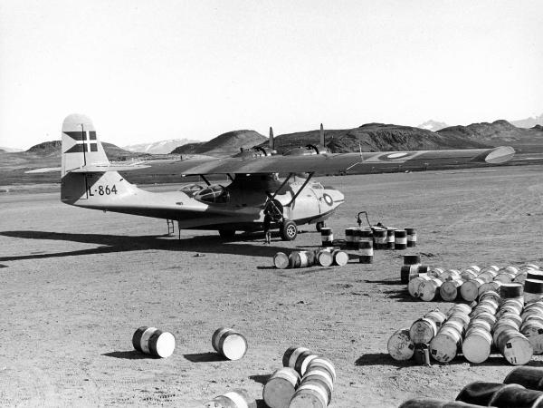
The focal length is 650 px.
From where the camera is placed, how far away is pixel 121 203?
2430 centimetres

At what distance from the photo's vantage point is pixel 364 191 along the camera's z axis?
55.0 meters

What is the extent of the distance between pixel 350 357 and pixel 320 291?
17.3 ft

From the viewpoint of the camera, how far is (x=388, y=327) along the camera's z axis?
12.2m

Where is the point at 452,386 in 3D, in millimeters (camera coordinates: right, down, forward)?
(2480, 2505, 8938)

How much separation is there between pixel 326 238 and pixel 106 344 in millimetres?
11849

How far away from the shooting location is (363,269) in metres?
18.5

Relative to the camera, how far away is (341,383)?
9305 mm

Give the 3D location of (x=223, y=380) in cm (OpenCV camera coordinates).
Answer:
(-71, 258, 954)

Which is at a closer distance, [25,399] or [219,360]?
[25,399]

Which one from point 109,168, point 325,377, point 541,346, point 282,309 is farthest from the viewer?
point 109,168

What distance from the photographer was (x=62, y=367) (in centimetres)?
1038

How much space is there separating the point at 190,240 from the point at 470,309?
17235 mm

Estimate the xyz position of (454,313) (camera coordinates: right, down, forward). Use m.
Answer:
(3.01, 1.79, 10.70)

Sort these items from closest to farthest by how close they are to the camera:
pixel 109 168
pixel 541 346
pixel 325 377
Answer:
pixel 325 377
pixel 541 346
pixel 109 168

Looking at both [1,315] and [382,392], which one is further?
[1,315]

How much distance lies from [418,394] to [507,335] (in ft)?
6.19

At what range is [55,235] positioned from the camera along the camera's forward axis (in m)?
30.8

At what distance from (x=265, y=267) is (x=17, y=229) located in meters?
19.4

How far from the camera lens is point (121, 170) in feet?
78.1

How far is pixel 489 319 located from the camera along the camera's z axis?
10.4 metres

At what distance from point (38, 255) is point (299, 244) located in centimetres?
969

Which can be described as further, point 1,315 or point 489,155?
point 489,155
